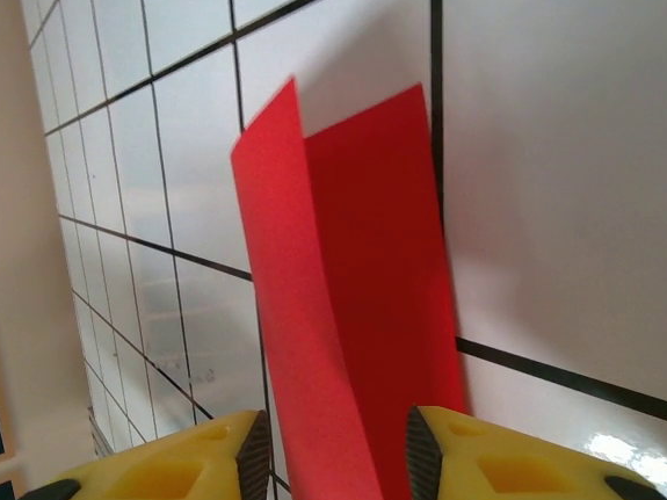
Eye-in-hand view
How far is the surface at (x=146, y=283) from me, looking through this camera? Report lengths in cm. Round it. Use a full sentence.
The surface at (x=146, y=283) sits 33cm from the camera.
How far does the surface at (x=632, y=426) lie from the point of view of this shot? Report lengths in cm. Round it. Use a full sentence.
Along the camera's viewing axis, the surface at (x=632, y=426) is 9cm out.
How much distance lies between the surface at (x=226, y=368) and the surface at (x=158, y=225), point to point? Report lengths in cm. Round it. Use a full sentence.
The estimated distance from the surface at (x=158, y=225) to the surface at (x=226, y=368) is 11cm.
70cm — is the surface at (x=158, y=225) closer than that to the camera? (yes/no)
yes
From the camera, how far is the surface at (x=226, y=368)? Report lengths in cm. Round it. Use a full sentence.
The surface at (x=226, y=368) appears at a camera distance of 24cm.
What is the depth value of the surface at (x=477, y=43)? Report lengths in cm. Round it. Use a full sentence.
The range from the camera to the surface at (x=477, y=43) is 10cm.
